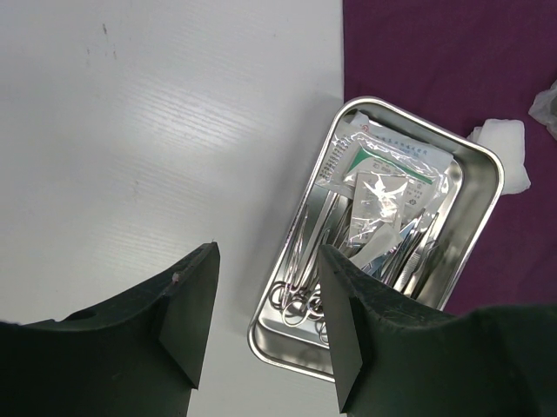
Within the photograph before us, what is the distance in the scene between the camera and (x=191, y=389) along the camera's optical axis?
0.103 m

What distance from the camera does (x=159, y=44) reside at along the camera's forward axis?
27.9cm

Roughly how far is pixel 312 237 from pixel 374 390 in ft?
0.827

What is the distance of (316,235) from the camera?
1.045 ft

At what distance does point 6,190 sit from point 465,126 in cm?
41.3

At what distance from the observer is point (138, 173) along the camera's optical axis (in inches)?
11.63

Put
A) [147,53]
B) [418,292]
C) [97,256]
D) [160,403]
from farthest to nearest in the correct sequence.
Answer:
[418,292]
[97,256]
[147,53]
[160,403]

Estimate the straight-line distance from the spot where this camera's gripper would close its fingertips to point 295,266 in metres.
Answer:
0.178

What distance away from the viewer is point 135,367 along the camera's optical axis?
0.212ft

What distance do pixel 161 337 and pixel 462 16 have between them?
356mm

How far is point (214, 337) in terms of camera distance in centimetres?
33.1

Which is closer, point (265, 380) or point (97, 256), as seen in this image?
point (97, 256)

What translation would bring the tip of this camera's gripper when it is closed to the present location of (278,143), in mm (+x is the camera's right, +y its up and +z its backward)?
(4, 78, -155)

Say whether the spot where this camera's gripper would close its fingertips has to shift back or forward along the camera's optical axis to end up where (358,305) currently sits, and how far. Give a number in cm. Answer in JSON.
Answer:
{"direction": "back", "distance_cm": 6.9}

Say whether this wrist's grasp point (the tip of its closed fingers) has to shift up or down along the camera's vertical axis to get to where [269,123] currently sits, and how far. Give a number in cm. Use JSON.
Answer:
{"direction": "up", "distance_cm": 9.5}

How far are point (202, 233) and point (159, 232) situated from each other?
3.8 cm

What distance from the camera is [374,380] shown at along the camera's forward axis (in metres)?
0.065

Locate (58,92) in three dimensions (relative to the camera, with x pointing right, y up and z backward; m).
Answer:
(-0.183, 0.100, -0.277)

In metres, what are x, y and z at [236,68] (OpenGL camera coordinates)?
(-0.038, 0.124, -0.289)

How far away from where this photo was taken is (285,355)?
1.007 ft

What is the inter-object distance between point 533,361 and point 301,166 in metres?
0.284

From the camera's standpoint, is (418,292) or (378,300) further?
(418,292)

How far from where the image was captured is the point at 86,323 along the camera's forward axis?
65 mm

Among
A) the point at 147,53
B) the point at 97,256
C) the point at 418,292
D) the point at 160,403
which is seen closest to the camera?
the point at 160,403

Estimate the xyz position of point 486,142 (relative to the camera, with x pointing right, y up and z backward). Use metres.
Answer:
(0.187, 0.064, -0.307)

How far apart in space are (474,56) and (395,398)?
1.123 feet

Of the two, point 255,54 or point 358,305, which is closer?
point 358,305
